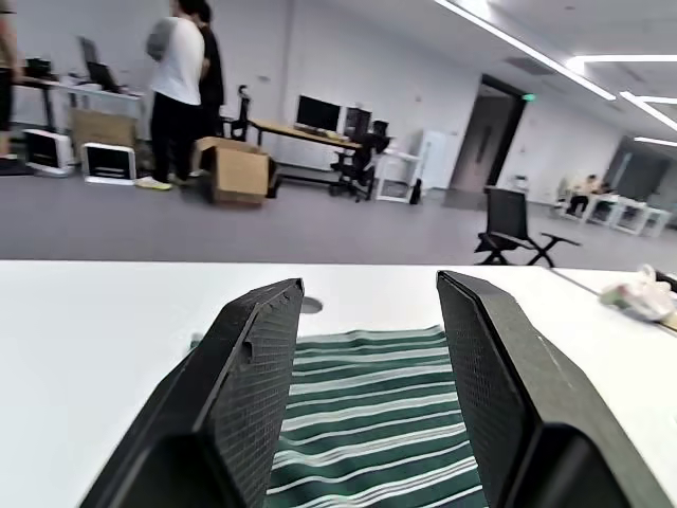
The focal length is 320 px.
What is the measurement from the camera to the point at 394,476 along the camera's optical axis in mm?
256

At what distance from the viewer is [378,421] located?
30.2 cm

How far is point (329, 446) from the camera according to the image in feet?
0.89

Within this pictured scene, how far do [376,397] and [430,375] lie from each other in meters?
0.08

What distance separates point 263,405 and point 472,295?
2.08 inches

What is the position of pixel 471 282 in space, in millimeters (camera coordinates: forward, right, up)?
(80, 31, -3)

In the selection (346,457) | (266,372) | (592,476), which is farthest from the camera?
(346,457)

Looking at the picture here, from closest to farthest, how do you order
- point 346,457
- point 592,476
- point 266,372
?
1. point 592,476
2. point 266,372
3. point 346,457

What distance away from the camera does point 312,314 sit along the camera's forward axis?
45.0 centimetres

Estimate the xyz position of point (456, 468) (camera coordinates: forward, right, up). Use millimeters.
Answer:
(274, 91, -168)

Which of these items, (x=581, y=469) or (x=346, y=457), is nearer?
(x=581, y=469)

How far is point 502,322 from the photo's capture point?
65 millimetres

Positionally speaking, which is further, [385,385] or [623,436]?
[385,385]

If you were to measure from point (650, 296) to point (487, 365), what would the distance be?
90.3 cm

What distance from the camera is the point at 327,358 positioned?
1.214 ft

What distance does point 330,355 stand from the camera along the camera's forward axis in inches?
14.75

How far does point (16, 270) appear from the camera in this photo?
39.5 centimetres

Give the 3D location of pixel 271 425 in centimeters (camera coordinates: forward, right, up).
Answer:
(7.5, -1.8, -3.6)

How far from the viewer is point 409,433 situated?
29.7 cm

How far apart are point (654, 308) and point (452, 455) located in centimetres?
70.4

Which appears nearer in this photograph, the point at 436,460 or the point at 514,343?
the point at 514,343

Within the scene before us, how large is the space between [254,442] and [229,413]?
0.01 m

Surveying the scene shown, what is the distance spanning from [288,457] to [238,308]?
9.08 inches
